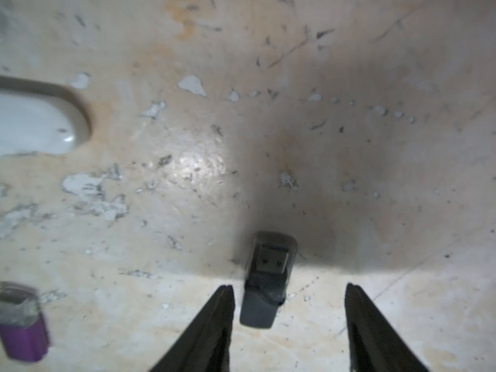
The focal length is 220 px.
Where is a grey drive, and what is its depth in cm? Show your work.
Pixel: (266, 287)
Edge pixels: (246, 275), (287, 285)
Apparent size = √((287 - 246)² + (285 - 275)²) = 42 px
Actual size ≈ 1.9 cm
Distance from the camera = focal length · actual size / apparent size = 220 · 1.9 / 42 = 10.0 cm
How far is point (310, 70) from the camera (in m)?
0.068
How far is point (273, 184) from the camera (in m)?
0.084
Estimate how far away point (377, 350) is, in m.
0.062
